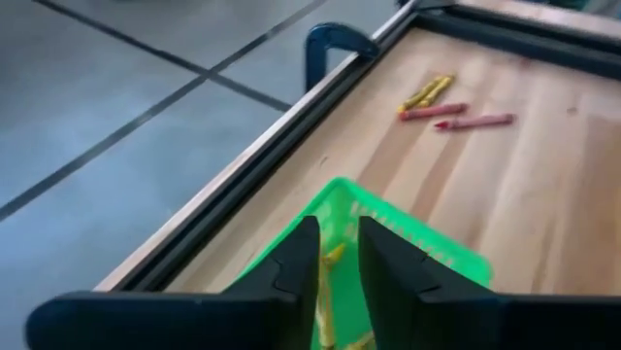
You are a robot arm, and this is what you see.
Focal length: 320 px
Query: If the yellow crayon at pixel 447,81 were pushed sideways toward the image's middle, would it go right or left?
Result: left
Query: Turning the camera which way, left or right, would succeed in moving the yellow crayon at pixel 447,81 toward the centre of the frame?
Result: right
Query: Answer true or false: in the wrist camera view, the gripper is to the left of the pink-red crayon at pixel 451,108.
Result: true
